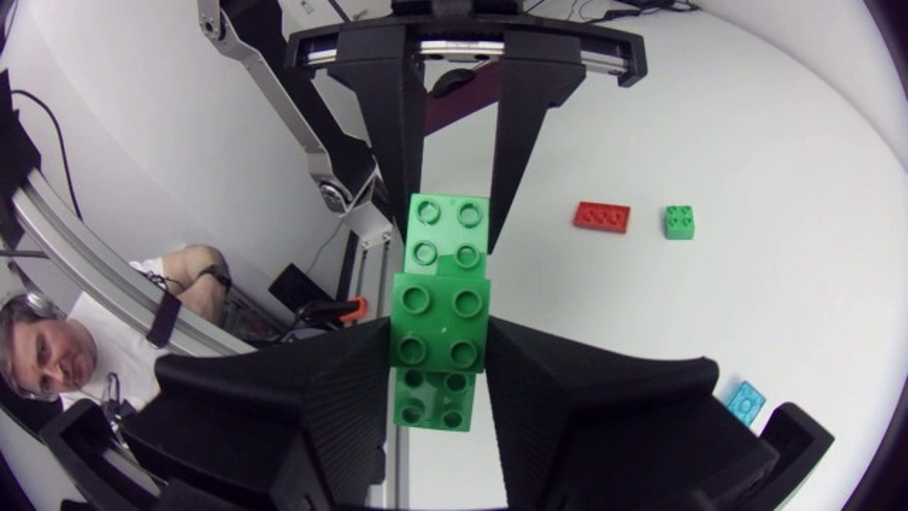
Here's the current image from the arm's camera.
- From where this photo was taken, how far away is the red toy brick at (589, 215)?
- Roughly 343 mm.
